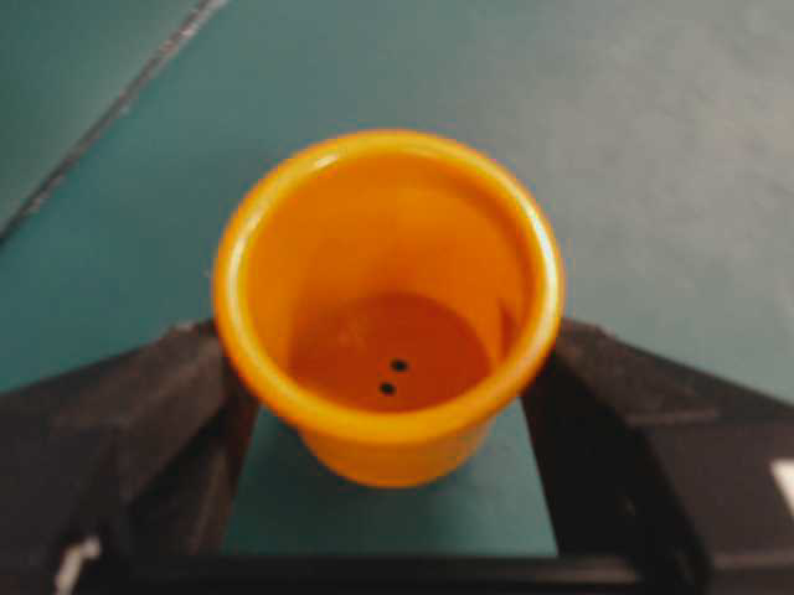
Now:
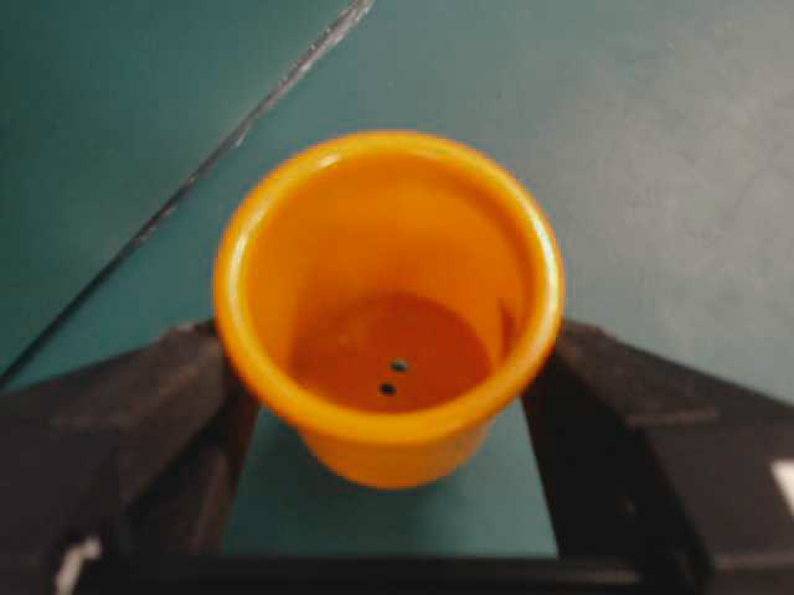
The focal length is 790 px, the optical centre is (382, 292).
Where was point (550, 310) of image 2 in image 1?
moved
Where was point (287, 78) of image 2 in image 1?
[174, 45]
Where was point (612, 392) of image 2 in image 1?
on the gripper
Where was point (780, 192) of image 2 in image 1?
[661, 130]
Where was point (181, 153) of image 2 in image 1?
[69, 123]
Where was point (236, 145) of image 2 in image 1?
[124, 113]
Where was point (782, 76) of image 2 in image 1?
[663, 18]
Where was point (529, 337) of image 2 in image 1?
moved
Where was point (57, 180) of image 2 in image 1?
out of view
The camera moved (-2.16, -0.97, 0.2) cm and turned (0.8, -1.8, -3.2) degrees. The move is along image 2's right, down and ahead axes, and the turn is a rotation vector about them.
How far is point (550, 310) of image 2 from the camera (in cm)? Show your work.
Match in image 1: it moved, so can't triangulate
Depth ≈ 12.1 cm
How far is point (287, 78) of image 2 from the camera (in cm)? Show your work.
Match in image 1: (174, 45)
Lens distortion: small
Corrected for the turn = (174, 45) rotated by (-0.8, 1.8, 3.2) degrees = (215, 48)
Disparity in x = 215 - 287 = -72 px
Pixels from centre = 215 - 382 = -167 px
Depth = (focal length × move right - pixels from centre × move ahead) / disparity = (790 × (-2.16) - (-167) × 0.2) / (-72) = (-1706.4 - (-33.4)) / (-72) = -1673 / (-72) = 23.2 cm
